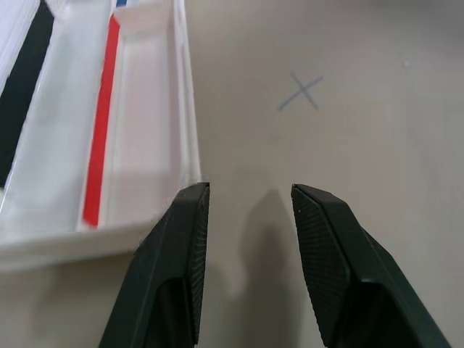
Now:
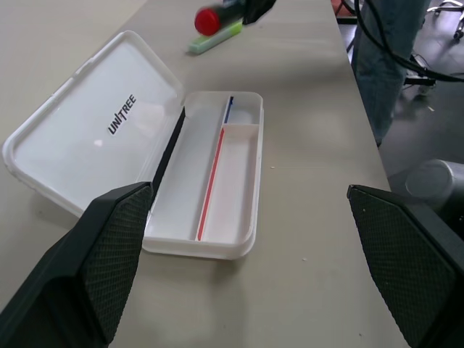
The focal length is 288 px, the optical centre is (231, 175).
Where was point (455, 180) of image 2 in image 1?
out of view
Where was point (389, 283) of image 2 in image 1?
on the gripper
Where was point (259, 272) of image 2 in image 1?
hidden
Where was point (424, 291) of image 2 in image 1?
on the gripper
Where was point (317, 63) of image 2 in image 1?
out of view
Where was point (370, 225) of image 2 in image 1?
on the gripper
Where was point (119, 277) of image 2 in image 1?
on the gripper
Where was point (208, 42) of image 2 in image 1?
out of view
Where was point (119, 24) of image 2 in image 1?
out of view
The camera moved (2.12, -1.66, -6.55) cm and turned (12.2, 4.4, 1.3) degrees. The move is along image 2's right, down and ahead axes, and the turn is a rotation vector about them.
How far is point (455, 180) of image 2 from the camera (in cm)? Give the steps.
Match in image 1: out of view, so can't triangulate
Estimated depth ≈ 27.4 cm
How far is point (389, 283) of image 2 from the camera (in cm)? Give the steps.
Match in image 1: it moves with the camera, so can't triangulate
Estimated depth ≈ 7.7 cm
